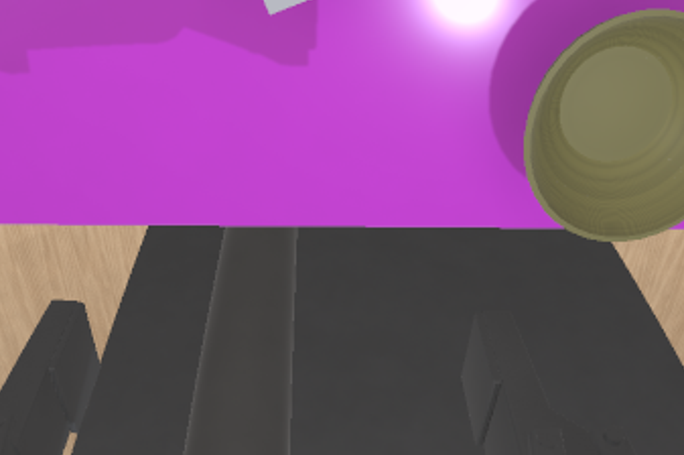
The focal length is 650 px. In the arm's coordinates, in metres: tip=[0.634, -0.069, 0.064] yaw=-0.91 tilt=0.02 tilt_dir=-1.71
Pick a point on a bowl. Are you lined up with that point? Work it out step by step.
Bowl: at (636, 124)
Going straight down, the gripper lands at: (294, 97)
Offset right in the picture ≈ 0.171 m
Offset up in the picture ≈ -0.005 m
Picture right, in the arm's axes = (cos(yaw), sin(yaw)) = (cos(-0.91), sin(-0.91)) = (0.614, -0.790)
Picture up, in the arm's axes = (-sin(yaw), cos(yaw)) = (0.790, 0.614)
Move = offset right * picture right + offset up * picture up = 0.171 * (0.614, -0.790) + (-0.005) * (0.790, 0.614) = (0.101, -0.138) m
Goal = tip + move = (0.634, -0.069) + (0.101, -0.138) = (0.735, -0.207) m
Length of the move = sqrt(0.101^2 + (-0.138)^2) = 0.171 m
Lined up (within 0.02 m)? 0.171 >= 0.02, so no
